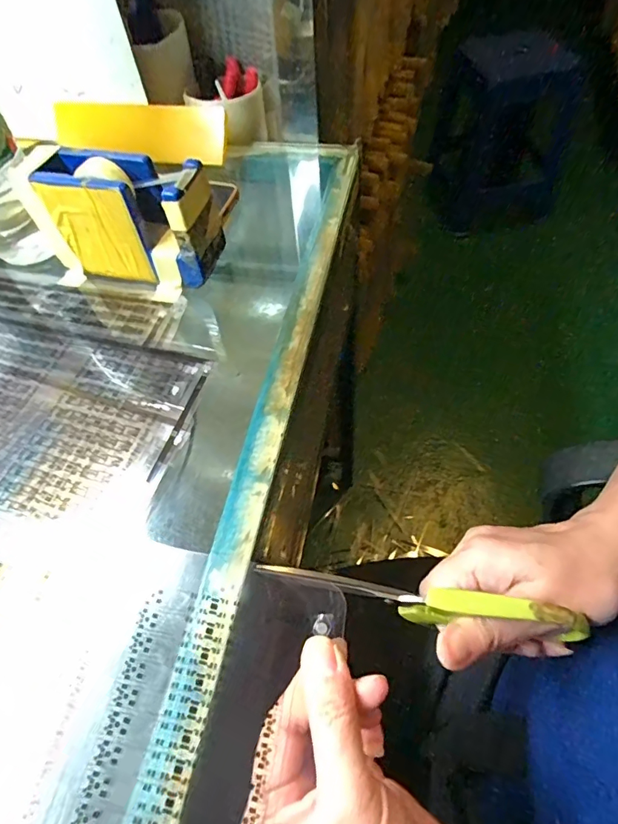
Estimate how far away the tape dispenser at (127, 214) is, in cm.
35.1
